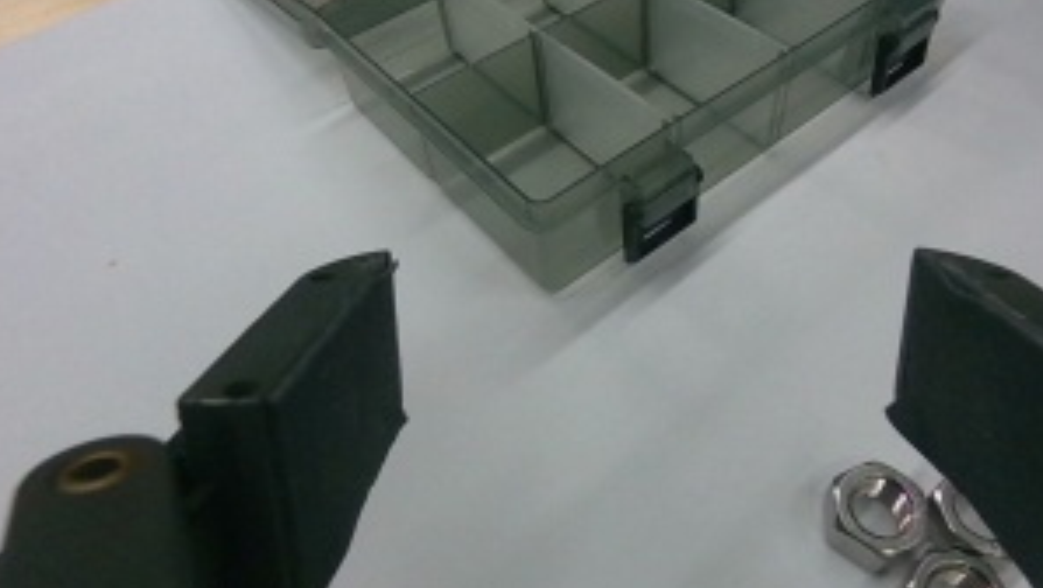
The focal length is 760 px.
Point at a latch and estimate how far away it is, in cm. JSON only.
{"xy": [659, 190], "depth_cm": 21.2}
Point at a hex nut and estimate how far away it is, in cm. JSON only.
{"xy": [960, 533], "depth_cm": 16.6}
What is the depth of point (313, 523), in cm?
7.2
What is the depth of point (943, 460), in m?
0.09
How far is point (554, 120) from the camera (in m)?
0.27
